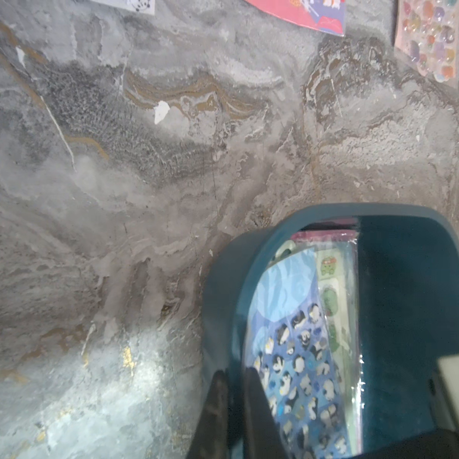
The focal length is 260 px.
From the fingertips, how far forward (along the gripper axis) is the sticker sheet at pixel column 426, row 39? 22.5 centimetres
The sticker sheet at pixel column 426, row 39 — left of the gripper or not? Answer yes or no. no
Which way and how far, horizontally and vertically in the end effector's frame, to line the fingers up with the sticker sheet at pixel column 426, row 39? 17.7 centimetres right, then 13.2 centimetres up
